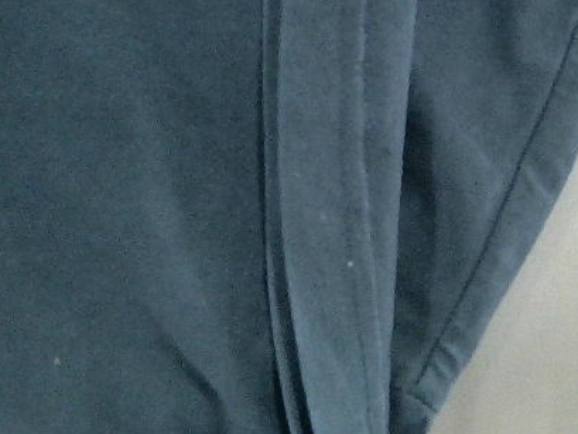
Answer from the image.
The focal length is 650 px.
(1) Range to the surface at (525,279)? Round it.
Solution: Approximately 18 cm
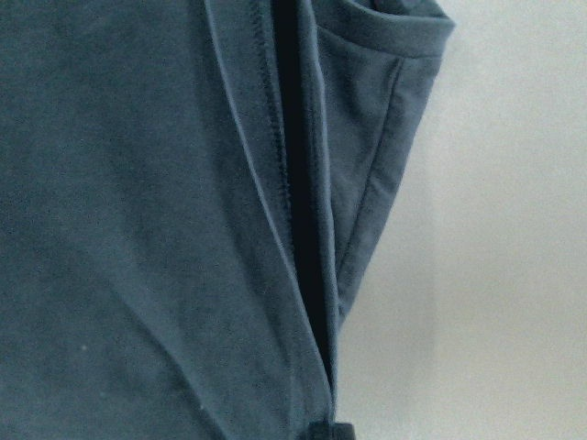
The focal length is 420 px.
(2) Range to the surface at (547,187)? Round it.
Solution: Approximately 20 cm
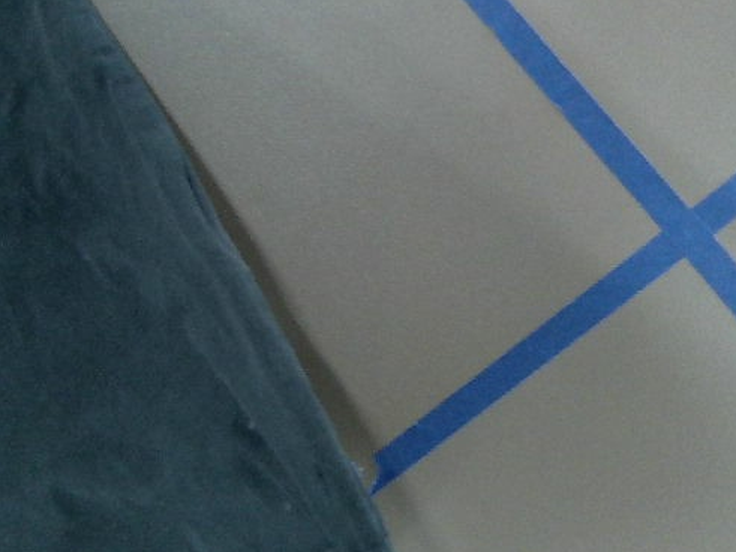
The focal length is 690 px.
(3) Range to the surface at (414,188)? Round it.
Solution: Approximately 22 cm
